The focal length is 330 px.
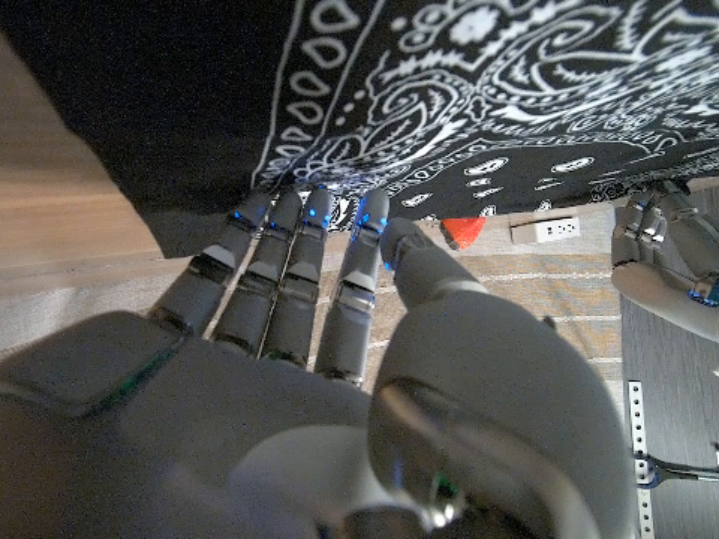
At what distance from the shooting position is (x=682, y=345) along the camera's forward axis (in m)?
1.40

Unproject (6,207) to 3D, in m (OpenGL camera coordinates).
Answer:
(-0.150, 0.025, -0.127)

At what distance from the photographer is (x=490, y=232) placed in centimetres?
89.7

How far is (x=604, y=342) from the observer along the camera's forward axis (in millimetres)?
1006

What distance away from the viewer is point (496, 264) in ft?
2.95

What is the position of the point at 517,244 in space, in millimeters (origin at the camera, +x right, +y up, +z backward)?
(410, 59, -928)

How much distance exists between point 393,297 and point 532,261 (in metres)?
0.43

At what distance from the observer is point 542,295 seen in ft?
3.13

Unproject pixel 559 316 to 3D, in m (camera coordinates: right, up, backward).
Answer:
(0.539, -0.121, -0.969)

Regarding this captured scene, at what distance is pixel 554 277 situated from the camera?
3.183 ft

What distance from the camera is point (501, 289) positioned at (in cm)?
90.0

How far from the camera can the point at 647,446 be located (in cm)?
137.2

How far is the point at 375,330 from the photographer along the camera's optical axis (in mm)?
753
